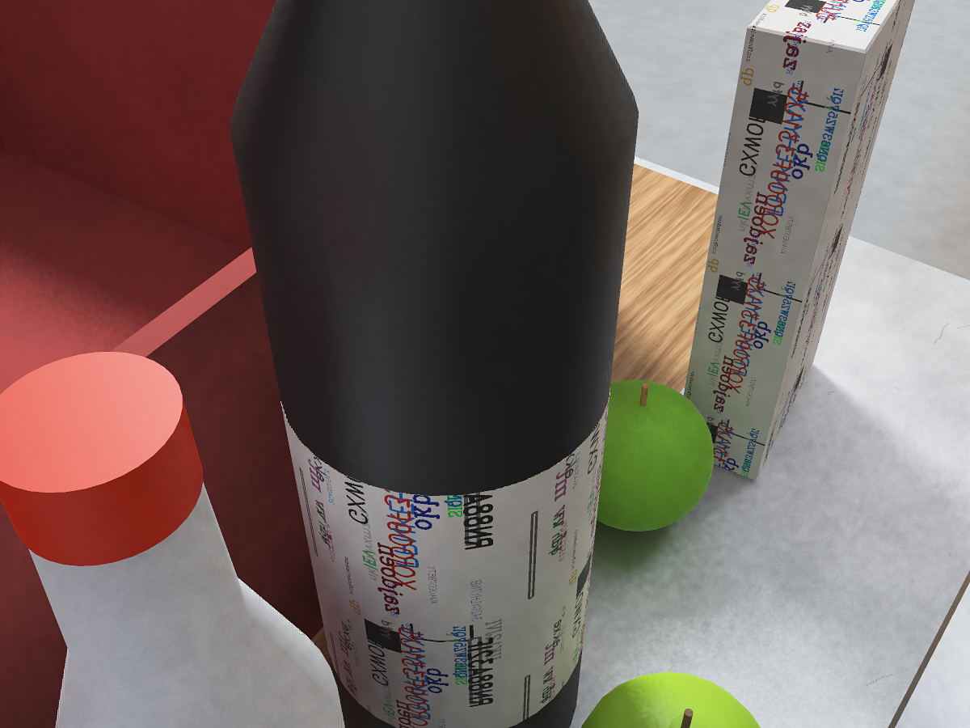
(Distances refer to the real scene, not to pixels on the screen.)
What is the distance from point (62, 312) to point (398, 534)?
1.144ft

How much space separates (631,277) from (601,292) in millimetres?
339

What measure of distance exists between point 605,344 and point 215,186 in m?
0.368

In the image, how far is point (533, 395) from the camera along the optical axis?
230 mm

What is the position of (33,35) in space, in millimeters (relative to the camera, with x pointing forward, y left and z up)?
(567, 247, 180)

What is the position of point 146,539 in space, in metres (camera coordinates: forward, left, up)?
(0.158, 0.052, -0.027)

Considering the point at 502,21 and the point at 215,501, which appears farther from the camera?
the point at 215,501

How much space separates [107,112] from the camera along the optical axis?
57.1cm

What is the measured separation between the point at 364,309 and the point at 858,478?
1.031ft

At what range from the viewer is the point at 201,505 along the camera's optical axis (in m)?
0.171

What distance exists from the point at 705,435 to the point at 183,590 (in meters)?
0.274

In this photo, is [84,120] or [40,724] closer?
[40,724]

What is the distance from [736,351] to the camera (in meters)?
0.414

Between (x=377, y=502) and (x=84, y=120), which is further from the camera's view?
(x=84, y=120)

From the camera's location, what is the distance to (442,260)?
199 mm

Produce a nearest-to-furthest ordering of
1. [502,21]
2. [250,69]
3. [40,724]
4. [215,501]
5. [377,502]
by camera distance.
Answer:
[502,21] → [250,69] → [377,502] → [40,724] → [215,501]

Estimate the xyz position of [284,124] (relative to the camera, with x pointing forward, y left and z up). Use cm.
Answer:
(19.8, 3.8, 4.6)

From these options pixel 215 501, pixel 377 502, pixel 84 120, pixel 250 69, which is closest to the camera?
pixel 250 69

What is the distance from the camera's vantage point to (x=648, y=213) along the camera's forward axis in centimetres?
60.5

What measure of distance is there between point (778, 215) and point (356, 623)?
0.203 metres

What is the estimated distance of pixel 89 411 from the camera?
158 millimetres

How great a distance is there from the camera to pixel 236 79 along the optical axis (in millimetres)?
497

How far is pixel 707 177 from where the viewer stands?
7.853ft
